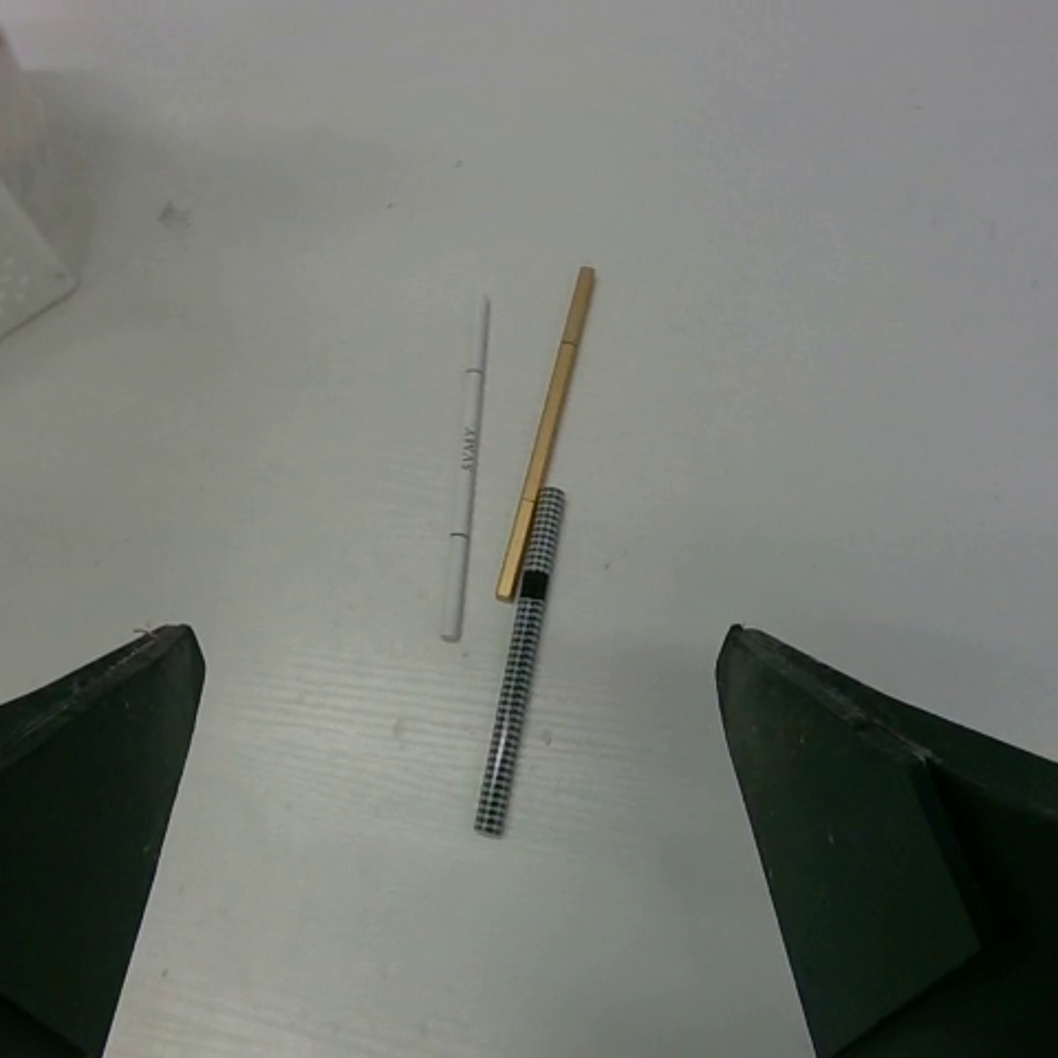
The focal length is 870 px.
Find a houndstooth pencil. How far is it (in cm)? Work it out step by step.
Location: (541, 549)
Edges: (488, 833), (552, 488)
Size in the image = √((552 − 488)² + (833 − 488)²) = 351 px
Real size ≈ 12.6 cm
Distance from the camera = focal length × real size / size in the image = 870 × 12.6 / 351 = 31.2 cm
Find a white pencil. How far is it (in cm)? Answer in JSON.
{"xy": [457, 552], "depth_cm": 33.2}
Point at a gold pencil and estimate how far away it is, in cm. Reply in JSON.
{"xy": [565, 362], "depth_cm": 35.5}
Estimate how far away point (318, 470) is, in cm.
35.5
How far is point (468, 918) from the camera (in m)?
0.285
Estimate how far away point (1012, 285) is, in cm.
34.8
